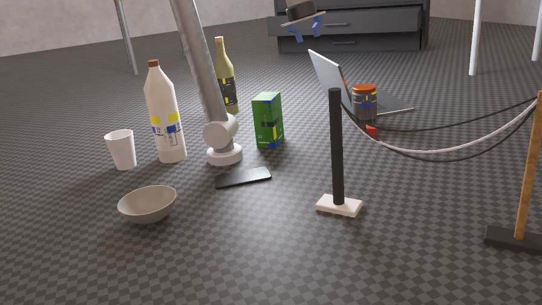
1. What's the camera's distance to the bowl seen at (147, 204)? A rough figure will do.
~1.1m
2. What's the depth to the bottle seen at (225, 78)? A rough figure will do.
~1.6m
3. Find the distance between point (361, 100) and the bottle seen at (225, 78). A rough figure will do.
~0.5m
